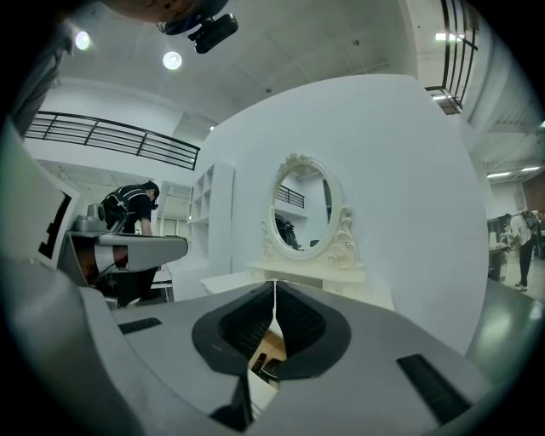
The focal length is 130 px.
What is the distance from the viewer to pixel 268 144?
1.157 m

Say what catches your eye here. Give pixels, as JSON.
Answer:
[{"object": "mirror", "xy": [305, 204]}]

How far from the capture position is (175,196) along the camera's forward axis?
3.543 metres

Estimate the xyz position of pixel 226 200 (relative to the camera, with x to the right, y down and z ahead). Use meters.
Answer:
(-0.540, -0.195, 1.403)

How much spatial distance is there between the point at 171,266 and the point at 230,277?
719mm

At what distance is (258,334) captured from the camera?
0.077m

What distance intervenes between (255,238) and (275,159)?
0.718 meters

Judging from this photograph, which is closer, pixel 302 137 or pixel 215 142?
pixel 302 137

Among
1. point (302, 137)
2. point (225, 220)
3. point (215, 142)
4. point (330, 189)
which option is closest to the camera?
point (330, 189)

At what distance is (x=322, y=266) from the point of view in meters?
0.657

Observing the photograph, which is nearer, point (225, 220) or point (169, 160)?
point (225, 220)

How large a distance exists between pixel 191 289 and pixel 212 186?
1.065 meters

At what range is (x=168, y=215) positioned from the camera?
10.971 ft

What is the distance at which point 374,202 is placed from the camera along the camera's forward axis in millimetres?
551

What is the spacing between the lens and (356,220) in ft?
1.975

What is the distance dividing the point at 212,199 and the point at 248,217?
0.455 metres

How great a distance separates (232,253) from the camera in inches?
52.37

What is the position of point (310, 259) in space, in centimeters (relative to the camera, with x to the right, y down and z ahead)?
(20.7, 24.0, 70.9)
